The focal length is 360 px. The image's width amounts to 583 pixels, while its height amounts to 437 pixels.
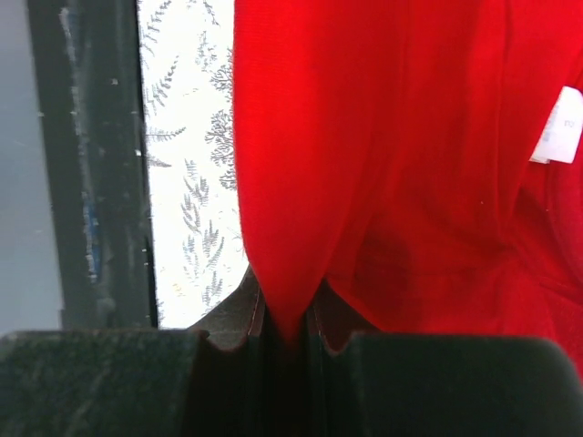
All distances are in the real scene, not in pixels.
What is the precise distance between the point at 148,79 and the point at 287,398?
211 millimetres

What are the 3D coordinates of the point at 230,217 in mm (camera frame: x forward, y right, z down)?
(214, -36, -3)

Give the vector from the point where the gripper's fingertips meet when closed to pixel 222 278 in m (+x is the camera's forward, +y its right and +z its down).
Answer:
(0.078, -0.043, 0.016)

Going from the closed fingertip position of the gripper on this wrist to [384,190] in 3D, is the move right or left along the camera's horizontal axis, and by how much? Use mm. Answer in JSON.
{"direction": "right", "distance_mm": 38}

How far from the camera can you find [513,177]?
5.28 inches

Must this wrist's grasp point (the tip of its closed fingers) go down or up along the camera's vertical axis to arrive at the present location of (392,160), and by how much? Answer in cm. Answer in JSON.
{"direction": "up", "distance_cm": 4.3}

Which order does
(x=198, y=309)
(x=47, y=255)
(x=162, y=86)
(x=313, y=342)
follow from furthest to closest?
(x=47, y=255) > (x=198, y=309) > (x=162, y=86) > (x=313, y=342)

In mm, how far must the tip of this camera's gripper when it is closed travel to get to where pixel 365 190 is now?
45

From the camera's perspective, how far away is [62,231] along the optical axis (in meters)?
0.31

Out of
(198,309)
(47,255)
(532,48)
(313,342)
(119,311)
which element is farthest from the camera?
(47,255)

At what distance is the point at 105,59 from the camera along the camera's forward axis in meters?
0.24

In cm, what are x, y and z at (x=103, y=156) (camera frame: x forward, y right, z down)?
(26.4, -14.0, -4.9)

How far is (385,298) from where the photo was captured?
157 mm

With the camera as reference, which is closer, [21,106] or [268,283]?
[268,283]

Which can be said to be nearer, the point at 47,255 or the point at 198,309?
the point at 198,309

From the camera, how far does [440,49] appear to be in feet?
0.42

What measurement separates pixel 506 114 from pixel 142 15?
8.31 inches

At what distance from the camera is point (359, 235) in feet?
0.48

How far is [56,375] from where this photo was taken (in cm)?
3.2

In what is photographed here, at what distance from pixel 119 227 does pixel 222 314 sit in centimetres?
21.5

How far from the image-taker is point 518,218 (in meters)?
0.14

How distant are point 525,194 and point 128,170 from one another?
238mm

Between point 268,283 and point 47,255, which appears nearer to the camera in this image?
point 268,283

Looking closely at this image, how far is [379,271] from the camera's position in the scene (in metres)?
0.16

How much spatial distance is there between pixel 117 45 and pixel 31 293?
0.922ft

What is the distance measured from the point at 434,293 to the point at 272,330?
3.47 inches

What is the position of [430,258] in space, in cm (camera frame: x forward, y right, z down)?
(15.0, 5.8, 1.5)
